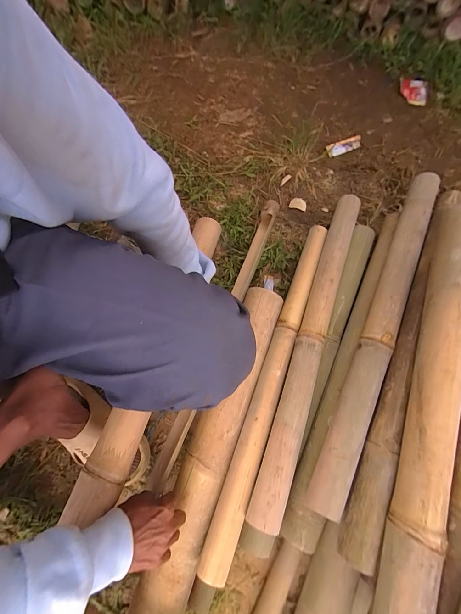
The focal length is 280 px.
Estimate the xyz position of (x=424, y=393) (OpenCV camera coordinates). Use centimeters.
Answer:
(27.2, 12.2, 38.9)

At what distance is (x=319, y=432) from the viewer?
1.640ft

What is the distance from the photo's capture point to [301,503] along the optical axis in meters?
0.450

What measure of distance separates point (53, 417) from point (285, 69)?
1072 millimetres

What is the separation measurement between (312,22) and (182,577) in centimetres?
139.0

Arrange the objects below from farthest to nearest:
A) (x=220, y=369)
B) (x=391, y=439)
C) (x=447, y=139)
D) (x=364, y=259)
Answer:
(x=447, y=139) > (x=364, y=259) > (x=391, y=439) > (x=220, y=369)

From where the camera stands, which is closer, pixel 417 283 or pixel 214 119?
pixel 417 283

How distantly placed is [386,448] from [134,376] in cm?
38.4

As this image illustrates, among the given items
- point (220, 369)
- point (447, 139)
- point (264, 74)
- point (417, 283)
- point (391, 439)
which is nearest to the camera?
point (220, 369)

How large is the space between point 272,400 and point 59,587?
1.154 ft

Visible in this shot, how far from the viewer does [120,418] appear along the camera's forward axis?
44.1 cm

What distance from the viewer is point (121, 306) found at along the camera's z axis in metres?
0.237

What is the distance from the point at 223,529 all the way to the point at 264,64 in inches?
45.54

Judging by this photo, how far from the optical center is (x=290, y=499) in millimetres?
461

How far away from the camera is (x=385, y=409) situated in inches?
17.20

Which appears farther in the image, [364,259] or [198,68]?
[198,68]

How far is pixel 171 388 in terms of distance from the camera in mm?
225

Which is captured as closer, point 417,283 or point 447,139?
point 417,283

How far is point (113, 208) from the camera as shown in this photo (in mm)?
311

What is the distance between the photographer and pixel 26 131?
0.658 ft

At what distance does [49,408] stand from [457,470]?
62.6 centimetres

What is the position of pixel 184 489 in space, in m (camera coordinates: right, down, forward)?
(-0.078, 0.311, 0.472)

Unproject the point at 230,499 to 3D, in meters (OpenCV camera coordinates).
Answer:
(0.000, 0.316, 0.455)
